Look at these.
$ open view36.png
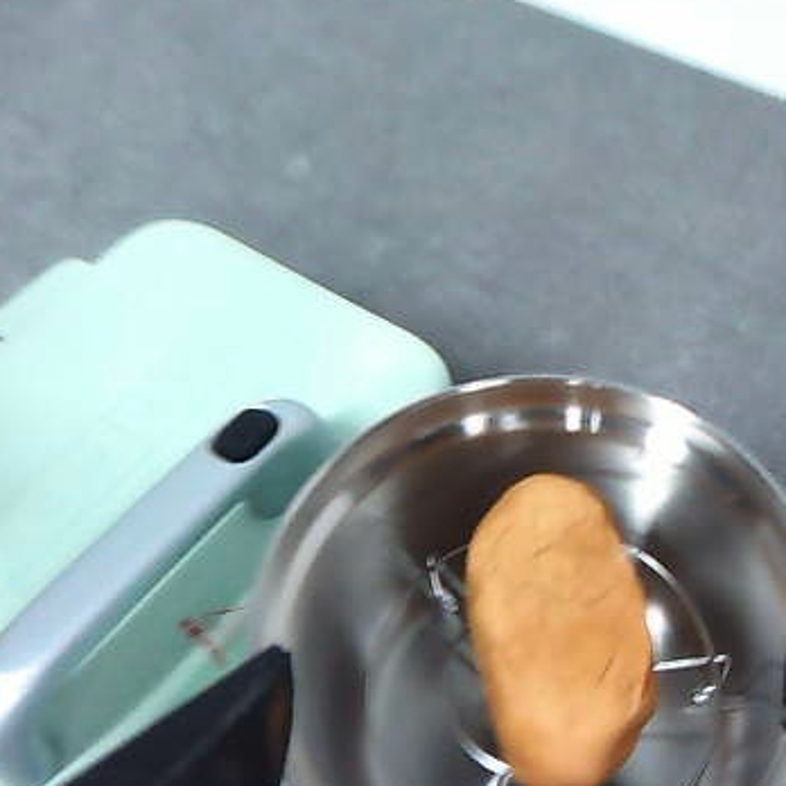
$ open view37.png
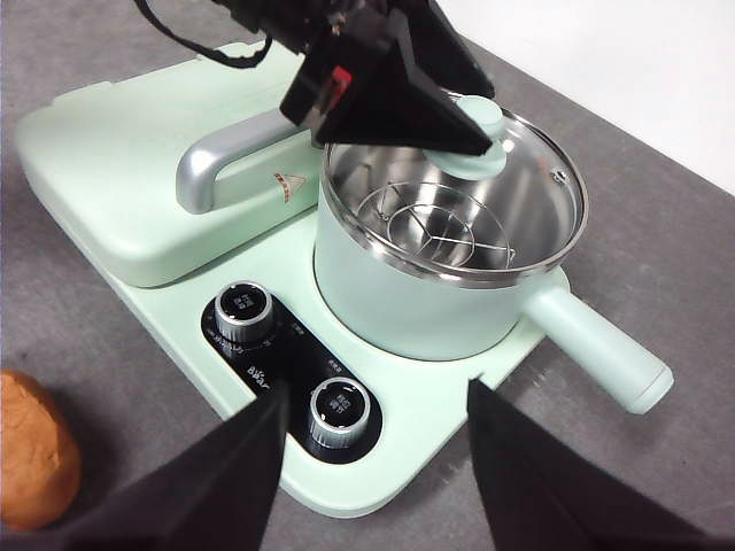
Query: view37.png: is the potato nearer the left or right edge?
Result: left
